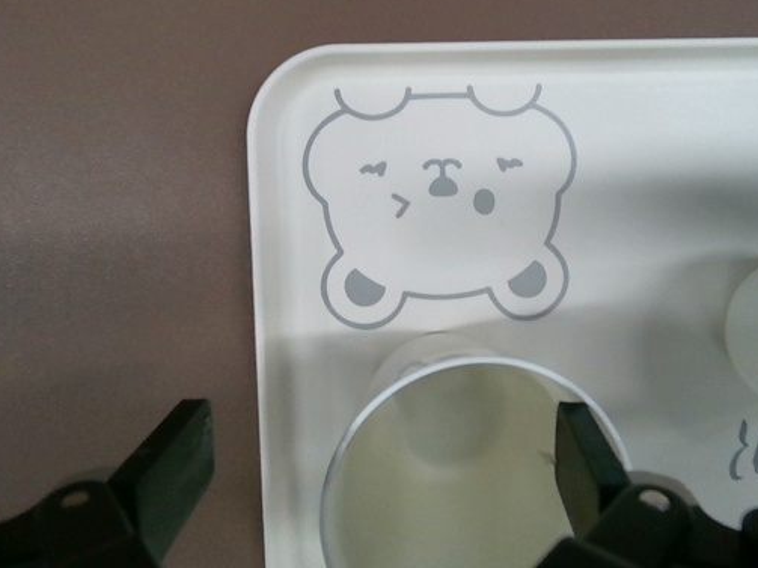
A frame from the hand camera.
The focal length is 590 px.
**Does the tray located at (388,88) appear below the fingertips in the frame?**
No.

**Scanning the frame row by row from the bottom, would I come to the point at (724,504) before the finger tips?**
Yes.

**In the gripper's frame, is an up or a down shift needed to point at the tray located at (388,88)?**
Move the gripper up.

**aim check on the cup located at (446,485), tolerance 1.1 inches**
No

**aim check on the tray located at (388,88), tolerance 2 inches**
No

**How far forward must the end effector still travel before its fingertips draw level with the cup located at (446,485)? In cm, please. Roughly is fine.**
About 5 centimeters, forward only.

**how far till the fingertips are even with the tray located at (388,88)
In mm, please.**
The tray located at (388,88): 65 millimeters.

